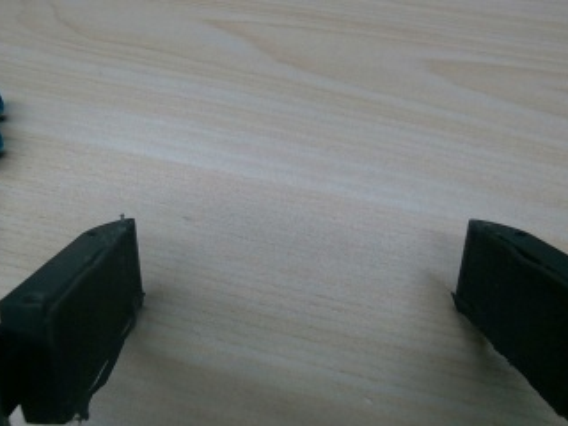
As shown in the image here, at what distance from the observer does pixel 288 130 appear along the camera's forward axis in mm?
129

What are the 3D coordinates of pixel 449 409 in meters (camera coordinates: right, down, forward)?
(0.039, 0.046, 0.091)

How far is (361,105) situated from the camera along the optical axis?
136 mm

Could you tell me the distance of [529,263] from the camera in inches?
2.81

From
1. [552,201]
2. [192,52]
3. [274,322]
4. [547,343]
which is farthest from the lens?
[192,52]

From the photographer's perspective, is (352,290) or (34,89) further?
(34,89)

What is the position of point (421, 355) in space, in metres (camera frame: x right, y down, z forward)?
(0.034, 0.035, 0.097)

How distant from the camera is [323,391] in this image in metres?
0.092

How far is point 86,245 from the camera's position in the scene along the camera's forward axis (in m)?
0.068

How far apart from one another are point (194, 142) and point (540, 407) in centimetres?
11.7

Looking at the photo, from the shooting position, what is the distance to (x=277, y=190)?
11.8 cm

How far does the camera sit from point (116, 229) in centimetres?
7.5

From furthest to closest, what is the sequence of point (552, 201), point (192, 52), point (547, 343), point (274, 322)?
point (192, 52)
point (552, 201)
point (274, 322)
point (547, 343)

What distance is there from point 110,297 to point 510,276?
0.076 metres

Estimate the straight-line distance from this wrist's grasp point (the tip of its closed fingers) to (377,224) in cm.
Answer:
2.4

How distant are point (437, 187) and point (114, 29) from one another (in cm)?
13.6

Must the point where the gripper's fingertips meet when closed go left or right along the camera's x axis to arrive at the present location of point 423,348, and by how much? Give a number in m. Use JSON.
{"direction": "right", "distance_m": 0.031}

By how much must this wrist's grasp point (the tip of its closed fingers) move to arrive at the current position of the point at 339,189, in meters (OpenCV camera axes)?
(0.014, -0.014, 0.006)

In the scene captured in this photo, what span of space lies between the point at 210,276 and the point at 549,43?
6.18 inches

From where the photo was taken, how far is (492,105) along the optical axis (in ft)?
0.451

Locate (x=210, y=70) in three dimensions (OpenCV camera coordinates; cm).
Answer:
(-2.7, -5.3, 14.2)

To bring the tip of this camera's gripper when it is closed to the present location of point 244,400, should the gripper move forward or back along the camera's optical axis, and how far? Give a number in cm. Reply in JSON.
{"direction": "back", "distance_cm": 2.2}

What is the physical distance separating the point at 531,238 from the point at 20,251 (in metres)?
0.127

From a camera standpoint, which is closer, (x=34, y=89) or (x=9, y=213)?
(x=9, y=213)

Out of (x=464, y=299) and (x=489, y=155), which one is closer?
(x=464, y=299)

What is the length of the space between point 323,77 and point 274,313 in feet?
0.289

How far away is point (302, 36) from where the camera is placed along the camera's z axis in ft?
0.499
